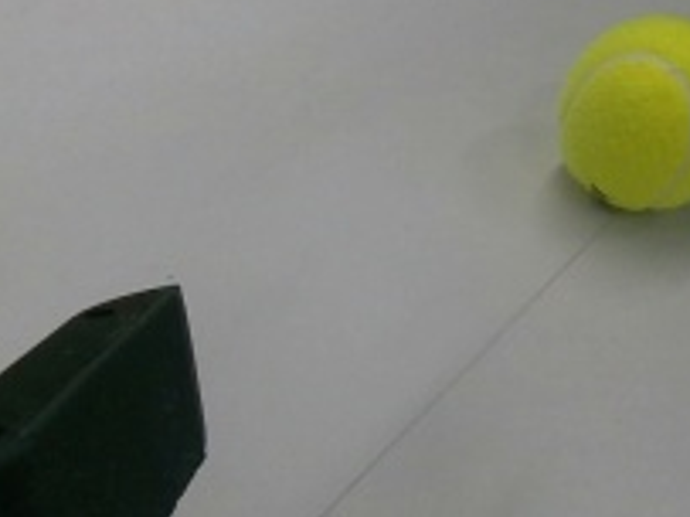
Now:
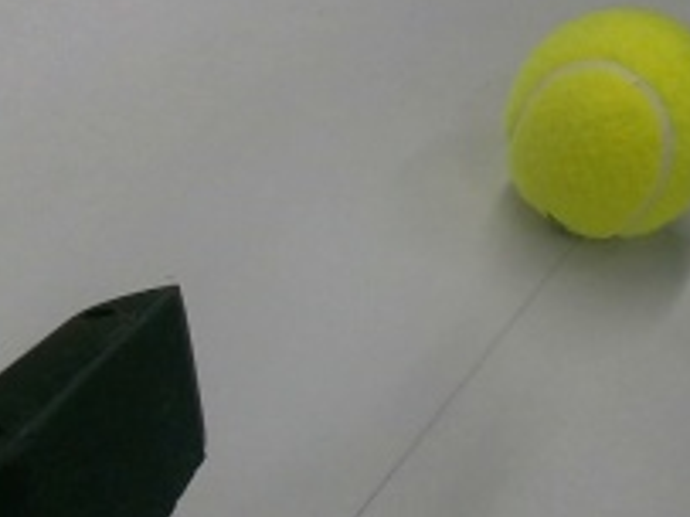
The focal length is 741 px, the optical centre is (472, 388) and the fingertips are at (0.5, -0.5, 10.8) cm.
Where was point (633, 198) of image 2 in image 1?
[665, 170]
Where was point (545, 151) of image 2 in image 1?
[592, 128]
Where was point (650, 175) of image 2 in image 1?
[680, 148]
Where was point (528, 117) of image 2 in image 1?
[579, 100]
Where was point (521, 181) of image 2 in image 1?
[570, 158]
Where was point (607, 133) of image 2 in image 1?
[645, 111]
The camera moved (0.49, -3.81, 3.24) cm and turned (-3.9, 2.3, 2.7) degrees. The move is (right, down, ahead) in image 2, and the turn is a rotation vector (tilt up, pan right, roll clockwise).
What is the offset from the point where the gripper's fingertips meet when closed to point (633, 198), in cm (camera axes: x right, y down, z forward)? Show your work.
In image 1: (665, 170)
Lens distortion: small
With the camera's turn undone = (665, 170) rotated by (3.9, -2.3, -2.7) degrees = (626, 108)
Parallax in y = 108 - 198 = -90 px
Pixels from centre = 108 - 388 = -280 px
Depth = (focal length * move down - pixels from centre * move ahead) / parallax = (741 * (-3.81) - (-280) * 3.24) / (-90) = (-2823.21 - (-907.2)) / (-90) = -1916.01 / (-90) = 21.3 cm
Right of the camera = (x - centre x) * depth / focal length = (633 - 472) * 21.3 / 741 = 4.6 cm
Down from the camera = (y - centre y) * depth / focal length = (198 - 388) * 21.3 / 741 = -5.5 cm
From the fingertips = (right, down, depth) - fingertips = (4.6, -5.5, 21.3) - (0.5, -0.5, 10.8) = (4.1, -5.0, 10.5) cm
If I closed now, would that point be between the fingertips? no
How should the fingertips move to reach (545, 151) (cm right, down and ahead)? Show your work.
In image 1: (592, 128)
Lens distortion: small
With the camera's turn undone = (592, 128) rotated by (3.9, -2.3, -2.7) degrees = (551, 67)
Parallax in y = 67 - 151 = -84 px
Pixels from centre = 67 - 388 = -321 px
Depth = (focal length * move down - pixels from centre * move ahead) / parallax = (741 * (-3.81) - (-321) * 3.24) / (-84) = (-2823.21 - (-1040.04)) / (-84) = -1783.17 / (-84) = 21.2 cm
Right of the camera = (x - centre x) * depth / focal length = (545 - 472) * 21.2 / 741 = 2.1 cm
Down from the camera = (y - centre y) * depth / focal length = (151 - 388) * 21.2 / 741 = -6.8 cm
From the fingertips = (right, down, depth) - fingertips = (2.1, -6.8, 21.2) - (0.5, -0.5, 10.8) = (1.6, -6.3, 10.4) cm
If I closed now, would that point be between the fingertips? no
